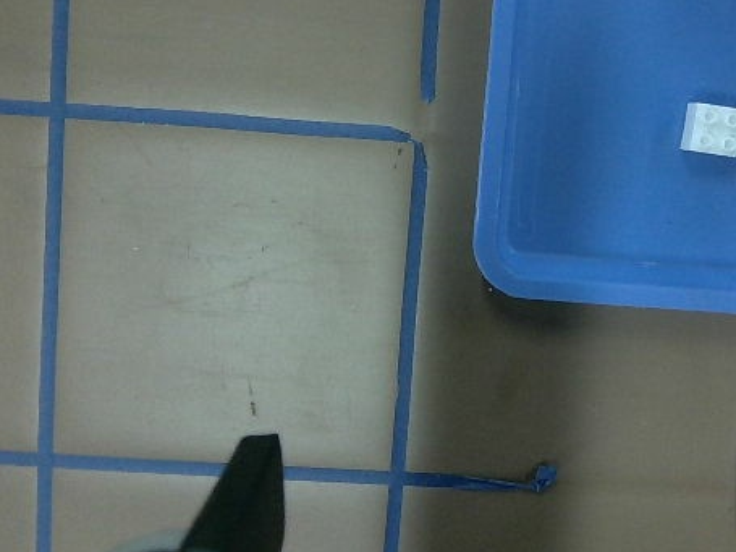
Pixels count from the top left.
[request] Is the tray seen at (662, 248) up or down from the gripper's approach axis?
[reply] down
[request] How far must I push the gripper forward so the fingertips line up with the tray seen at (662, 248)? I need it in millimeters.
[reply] 359
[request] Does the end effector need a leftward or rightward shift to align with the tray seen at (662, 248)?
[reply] right
